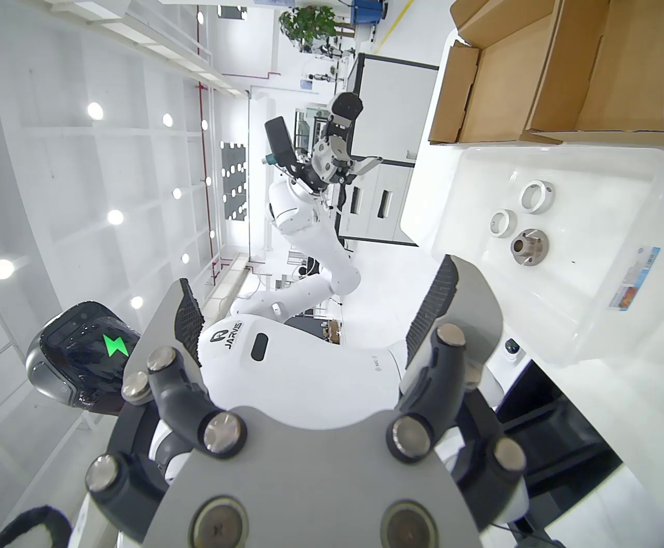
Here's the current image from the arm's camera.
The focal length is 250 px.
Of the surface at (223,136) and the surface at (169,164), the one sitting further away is the surface at (223,136).
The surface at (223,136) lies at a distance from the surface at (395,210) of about 6.35 metres.
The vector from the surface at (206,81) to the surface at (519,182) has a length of 7.00 metres.
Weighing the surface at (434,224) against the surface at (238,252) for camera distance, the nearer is the surface at (434,224).
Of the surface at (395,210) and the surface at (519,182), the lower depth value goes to the surface at (519,182).
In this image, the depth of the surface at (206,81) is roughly 5.41 metres.
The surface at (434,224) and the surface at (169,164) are 5.70 metres apart.
